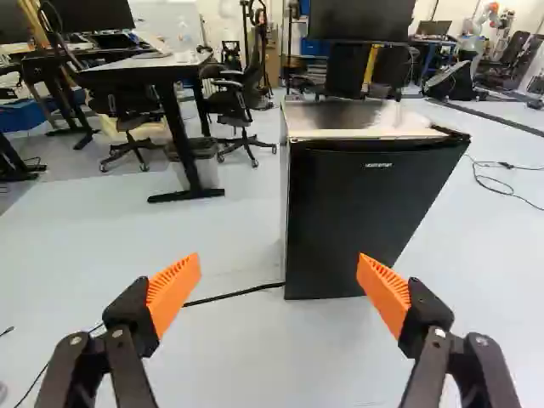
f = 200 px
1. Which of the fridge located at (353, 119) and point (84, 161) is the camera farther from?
point (84, 161)
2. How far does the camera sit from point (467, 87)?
160.4 inches
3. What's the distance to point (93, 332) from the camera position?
30.1 inches
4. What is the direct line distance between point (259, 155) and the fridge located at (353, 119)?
56.6 inches
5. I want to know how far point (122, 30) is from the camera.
56.7 inches
